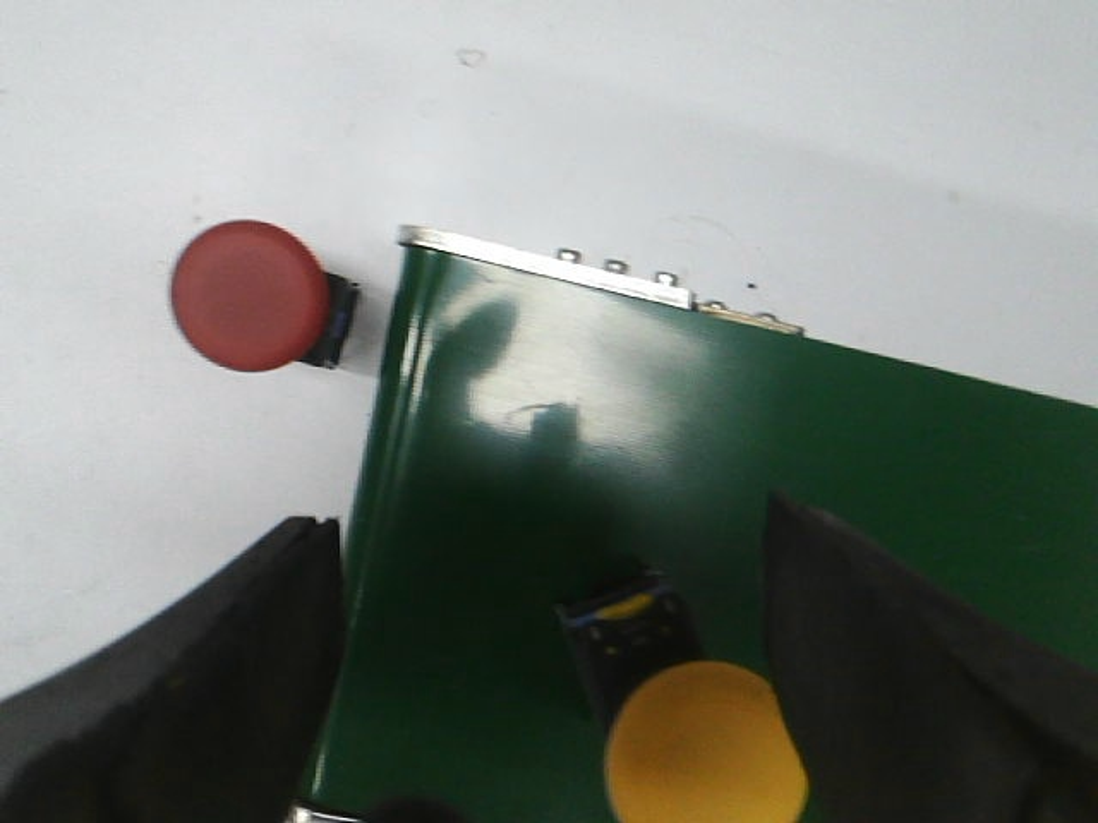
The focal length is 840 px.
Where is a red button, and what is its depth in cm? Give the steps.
Location: (249, 287)
Edge pixels: (172, 296), (328, 296)
Span in pixels = 328 - 172 = 156 px
Physical span: about 3.8 cm
Distance from the camera = focal length * physical span / span in pixels = 840 * 3.8 / 156 = 20.5 cm
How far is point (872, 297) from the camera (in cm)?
30.7
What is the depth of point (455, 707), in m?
0.23
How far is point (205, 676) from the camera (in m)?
0.08
